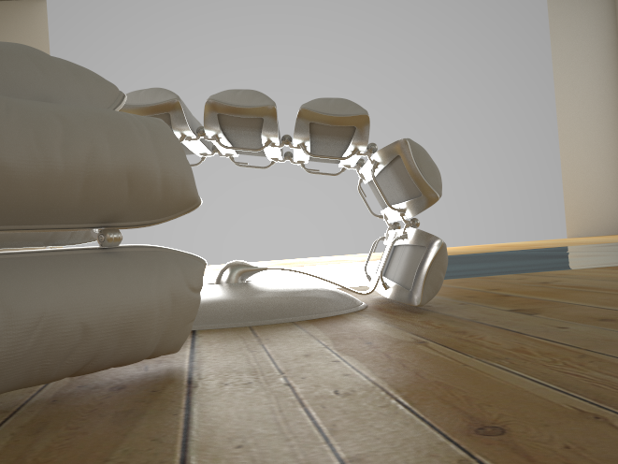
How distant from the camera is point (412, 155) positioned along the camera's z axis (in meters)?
1.41

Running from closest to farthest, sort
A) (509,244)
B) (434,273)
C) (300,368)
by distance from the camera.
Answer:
(300,368) < (434,273) < (509,244)

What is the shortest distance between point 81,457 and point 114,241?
36 centimetres

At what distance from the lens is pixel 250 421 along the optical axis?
0.64 m

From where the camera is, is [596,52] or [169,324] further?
[596,52]

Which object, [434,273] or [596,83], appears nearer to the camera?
[434,273]

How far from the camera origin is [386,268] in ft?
5.52

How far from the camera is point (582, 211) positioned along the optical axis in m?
7.77

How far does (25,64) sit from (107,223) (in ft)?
0.67

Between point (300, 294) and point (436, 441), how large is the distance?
3.27 ft

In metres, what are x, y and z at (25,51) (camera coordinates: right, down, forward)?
(-0.32, -0.21, 0.93)

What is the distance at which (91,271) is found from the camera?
0.83 metres

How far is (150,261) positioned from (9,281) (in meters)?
0.21

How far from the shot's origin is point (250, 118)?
1427mm

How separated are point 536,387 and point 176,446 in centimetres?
31

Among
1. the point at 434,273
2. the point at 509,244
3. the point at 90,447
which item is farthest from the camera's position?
the point at 509,244

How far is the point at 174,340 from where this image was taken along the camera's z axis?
947mm

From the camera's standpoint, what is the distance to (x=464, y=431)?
56 centimetres

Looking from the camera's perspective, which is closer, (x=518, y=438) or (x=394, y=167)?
(x=518, y=438)

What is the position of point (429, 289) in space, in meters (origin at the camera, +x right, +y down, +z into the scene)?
(0.20, 0.10, 1.42)

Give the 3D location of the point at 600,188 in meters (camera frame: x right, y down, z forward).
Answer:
(2.70, -0.40, 7.79)

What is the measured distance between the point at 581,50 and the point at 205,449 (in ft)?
25.9

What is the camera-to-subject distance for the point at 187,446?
573 mm
